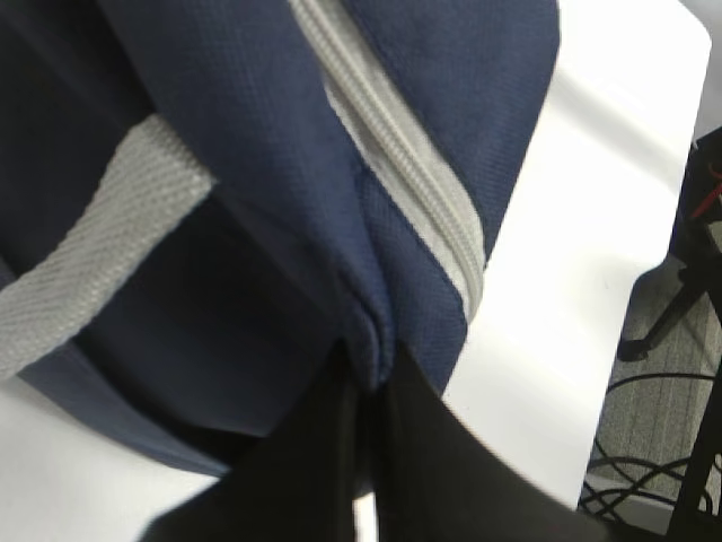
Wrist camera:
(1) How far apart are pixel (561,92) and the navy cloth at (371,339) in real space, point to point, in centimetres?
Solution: 44.0cm
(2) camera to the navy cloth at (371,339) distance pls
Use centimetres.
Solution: 9.6cm
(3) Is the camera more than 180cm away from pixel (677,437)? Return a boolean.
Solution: False
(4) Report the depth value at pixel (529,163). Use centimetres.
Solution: 42.2cm
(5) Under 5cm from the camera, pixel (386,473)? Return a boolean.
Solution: False
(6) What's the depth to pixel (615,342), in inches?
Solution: 15.3in
